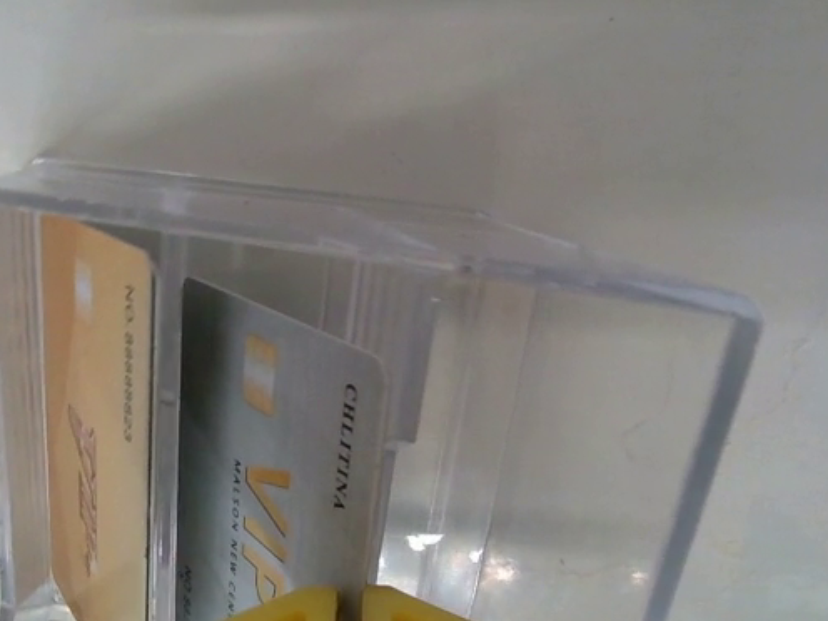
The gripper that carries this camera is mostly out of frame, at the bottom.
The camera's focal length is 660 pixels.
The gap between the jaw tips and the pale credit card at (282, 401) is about 3 centimetres.
